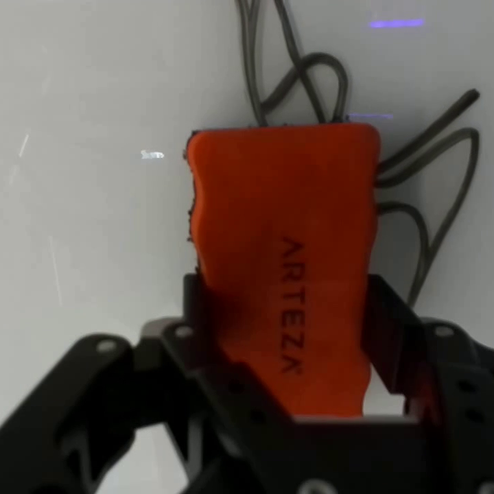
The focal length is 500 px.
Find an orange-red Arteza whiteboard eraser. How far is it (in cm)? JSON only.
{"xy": [267, 254], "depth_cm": 14.7}
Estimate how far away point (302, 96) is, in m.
0.161
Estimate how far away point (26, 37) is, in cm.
15.8
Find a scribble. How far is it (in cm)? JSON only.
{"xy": [425, 256], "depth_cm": 17.8}
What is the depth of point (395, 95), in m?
0.162
